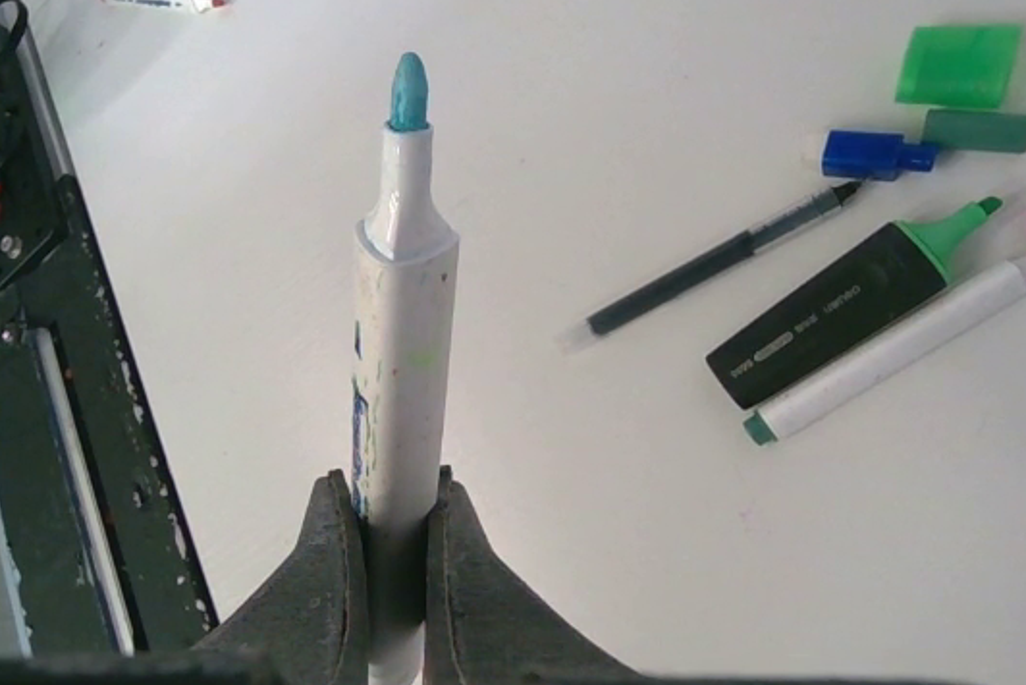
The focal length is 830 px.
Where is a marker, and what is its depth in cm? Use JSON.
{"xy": [405, 236], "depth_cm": 9.7}
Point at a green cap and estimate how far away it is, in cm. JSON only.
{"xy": [963, 54], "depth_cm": 26.7}
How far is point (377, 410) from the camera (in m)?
0.109
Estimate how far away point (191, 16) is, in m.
0.480
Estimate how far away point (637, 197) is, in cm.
32.6
